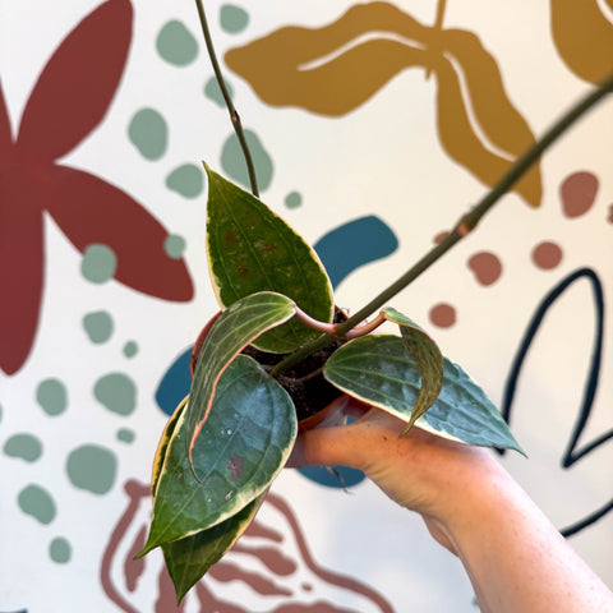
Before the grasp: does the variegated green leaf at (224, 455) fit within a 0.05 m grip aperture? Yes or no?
No
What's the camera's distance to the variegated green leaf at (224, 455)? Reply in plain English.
Seen from the camera, the variegated green leaf at (224, 455) lies at a depth of 0.501 m.
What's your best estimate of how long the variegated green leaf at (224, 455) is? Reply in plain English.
Tip to tip, the variegated green leaf at (224, 455) measures about 0.135 m.
